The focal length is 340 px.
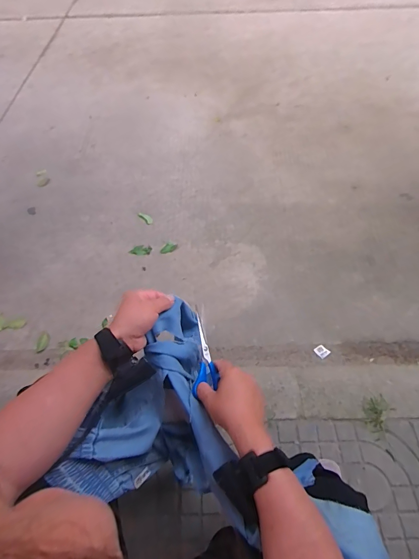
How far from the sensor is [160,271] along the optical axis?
1279 mm

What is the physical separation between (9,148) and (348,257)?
1.72m

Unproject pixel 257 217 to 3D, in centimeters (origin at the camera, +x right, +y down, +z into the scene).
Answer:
(20.0, -25.6, 139.8)

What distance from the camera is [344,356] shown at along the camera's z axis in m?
1.08

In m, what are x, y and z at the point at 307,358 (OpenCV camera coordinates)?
(0.314, 0.252, 1.075)

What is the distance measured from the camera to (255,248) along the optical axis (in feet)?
4.32

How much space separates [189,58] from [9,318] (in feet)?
6.88

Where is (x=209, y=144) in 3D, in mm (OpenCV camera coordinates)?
(1, -694, 1733)

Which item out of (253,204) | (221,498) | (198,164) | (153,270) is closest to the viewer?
(221,498)

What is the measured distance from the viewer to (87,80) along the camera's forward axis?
1.99 m

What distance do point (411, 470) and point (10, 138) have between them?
2185mm

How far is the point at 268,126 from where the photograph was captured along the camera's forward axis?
1793 millimetres

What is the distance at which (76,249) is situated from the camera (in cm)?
137.2

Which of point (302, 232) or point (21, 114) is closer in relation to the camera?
point (302, 232)

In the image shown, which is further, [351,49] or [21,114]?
[351,49]

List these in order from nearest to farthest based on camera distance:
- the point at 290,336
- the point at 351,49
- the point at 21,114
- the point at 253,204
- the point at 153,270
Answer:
the point at 290,336 < the point at 153,270 < the point at 253,204 < the point at 21,114 < the point at 351,49

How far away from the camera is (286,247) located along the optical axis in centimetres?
134.3

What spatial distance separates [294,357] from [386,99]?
1577 millimetres

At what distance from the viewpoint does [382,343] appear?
1104 millimetres

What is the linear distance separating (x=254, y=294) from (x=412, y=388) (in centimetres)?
55.2

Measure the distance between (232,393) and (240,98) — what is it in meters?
1.94

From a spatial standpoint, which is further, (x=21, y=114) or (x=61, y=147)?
(x=21, y=114)

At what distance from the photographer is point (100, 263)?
4.333 ft
